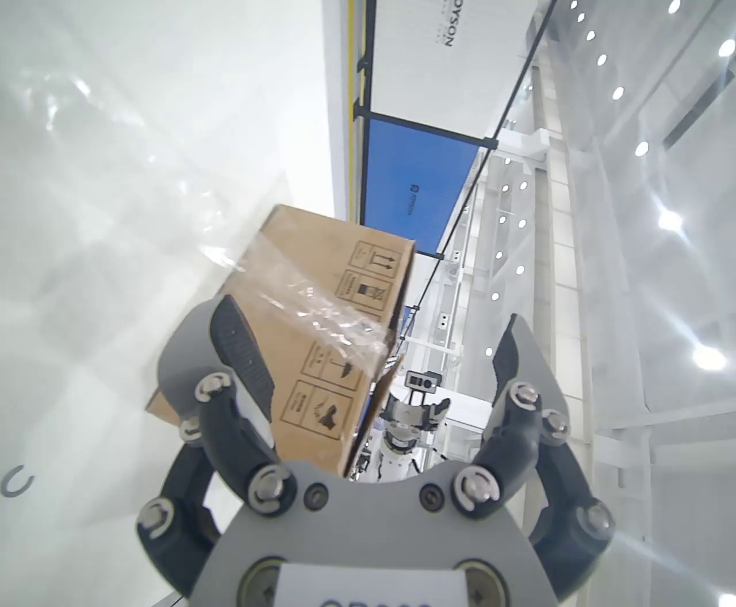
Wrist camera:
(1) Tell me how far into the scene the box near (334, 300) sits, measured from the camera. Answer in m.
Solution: 0.257
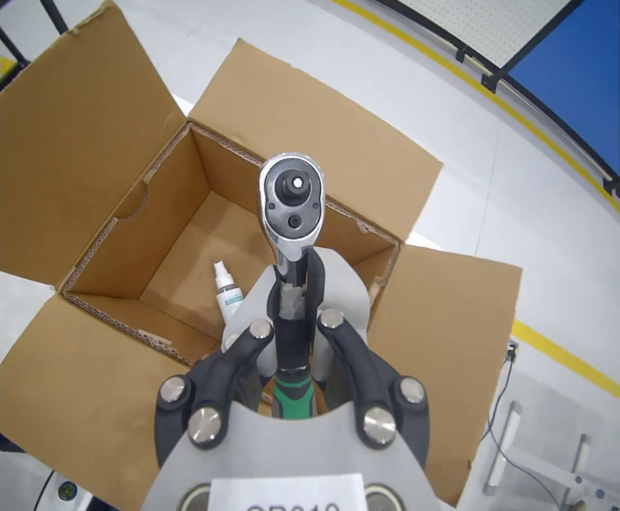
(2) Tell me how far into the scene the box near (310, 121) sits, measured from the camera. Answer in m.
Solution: 0.287
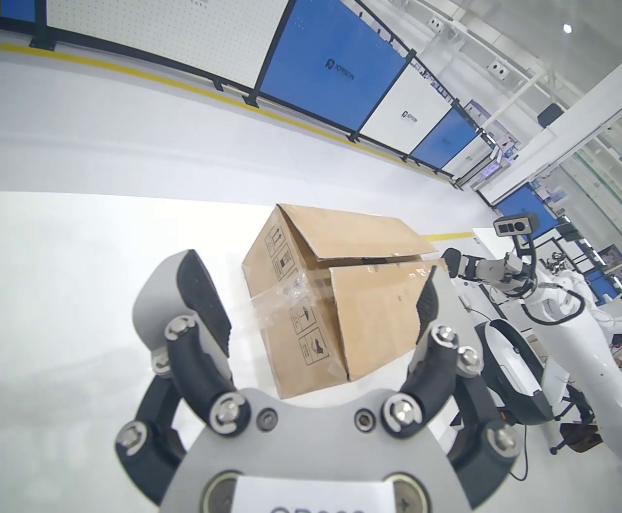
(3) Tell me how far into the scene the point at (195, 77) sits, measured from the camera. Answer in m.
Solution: 1.923
